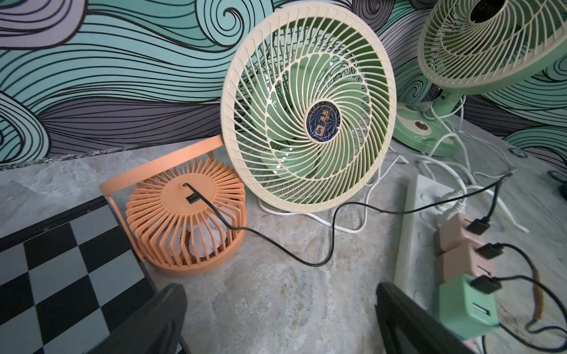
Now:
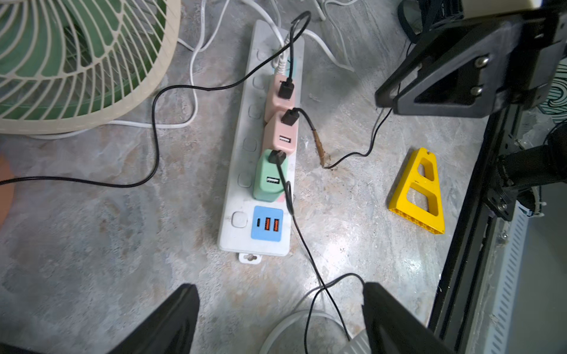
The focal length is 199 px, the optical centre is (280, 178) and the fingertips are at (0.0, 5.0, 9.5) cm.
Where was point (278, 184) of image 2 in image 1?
[489, 317]
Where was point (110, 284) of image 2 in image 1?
[276, 350]
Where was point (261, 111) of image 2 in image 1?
[431, 240]
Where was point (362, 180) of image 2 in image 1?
out of view
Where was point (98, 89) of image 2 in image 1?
[314, 192]
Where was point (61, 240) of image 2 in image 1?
[255, 286]
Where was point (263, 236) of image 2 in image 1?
out of view
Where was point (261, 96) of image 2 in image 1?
[429, 228]
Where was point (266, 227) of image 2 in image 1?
out of view
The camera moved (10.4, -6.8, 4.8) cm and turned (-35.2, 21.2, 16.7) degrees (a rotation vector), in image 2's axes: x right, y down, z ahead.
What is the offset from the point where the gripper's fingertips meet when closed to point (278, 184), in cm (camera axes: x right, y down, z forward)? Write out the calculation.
Same point in image 1: (489, 317)
Lens distortion: small
Without the rotation = (489, 317) rotated by (35.2, -21.2, -16.7) degrees = (367, 130)
Parallax in x = 367 − 278 = 89 px
Pixels from centre = 367 − 280 = 87 px
Depth = (focal length × move right − pixels from centre × move ahead) ÷ parallax = (199 × 10.4 − 87 × 4.8) ÷ 89 = (2069.6 − 417.6) ÷ 89 = 1652 ÷ 89 = 18.6 cm
Right of the camera = (x − centre x) × depth ÷ focal length = (278 − 280) × 18.6 ÷ 199 = -0.2 cm
Down from the camera = (y − centre y) × depth ÷ focal length = (184 − 178) × 18.6 ÷ 199 = 0.6 cm
Offset = (right, down, depth) − fingertips = (-0.2, 0.6, 18.6) − (0.0, 5.0, 9.5) = (-0.2, -4.4, 9.1) cm
Would closing now pinch that exact spot? no
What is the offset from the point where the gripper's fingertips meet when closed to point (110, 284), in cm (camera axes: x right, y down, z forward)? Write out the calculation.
Same point in image 1: (276, 350)
Lens distortion: small
Without the rotation = (276, 350) rotated by (35.2, -21.2, -16.7) degrees = (233, 206)
Parallax in x = 233 − 110 = 123 px
Pixels from centre = 233 − 280 = -47 px
Depth = (focal length × move right − pixels from centre × move ahead) ÷ parallax = (199 × 10.4 − (-47) × 4.8) ÷ 123 = (2069.6 − (-225.6)) ÷ 123 = 2295.2 ÷ 123 = 18.7 cm
Right of the camera ≈ -16.1 cm
Down from the camera ≈ 9.4 cm
Offset = (right, down, depth) − fingertips = (-16.1, 9.4, 18.7) − (0.0, 5.0, 9.5) = (-16.1, 4.4, 9.2) cm
Would closing now pinch that exact spot? no
